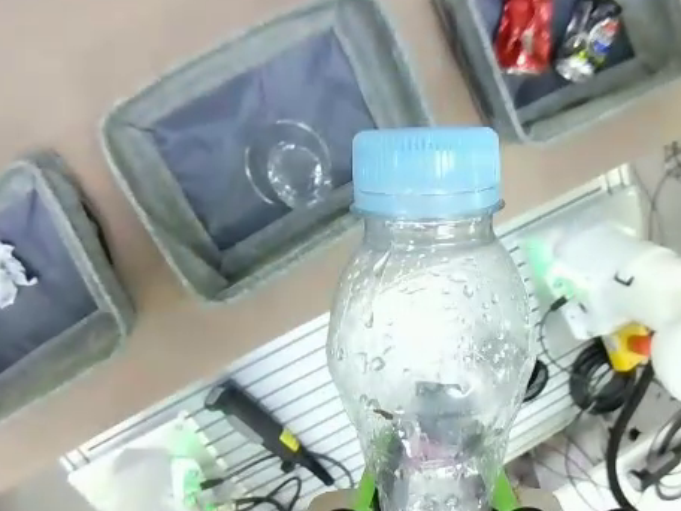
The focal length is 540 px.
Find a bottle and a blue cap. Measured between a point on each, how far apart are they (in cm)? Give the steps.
Bottle: at (429, 338), depth ≈ 9.7 cm
Blue cap: at (418, 174), depth ≈ 9.6 cm
Difference across the image ≈ 3.0 cm
Depth difference = 9.7 − 9.6 = 0.1 cm
Straight-line distance = √(difference across the image² + depth difference²) = √(3.0² + 0.1²) = 3.0 cm
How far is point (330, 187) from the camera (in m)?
0.571
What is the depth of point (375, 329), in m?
0.099
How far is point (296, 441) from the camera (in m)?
0.830
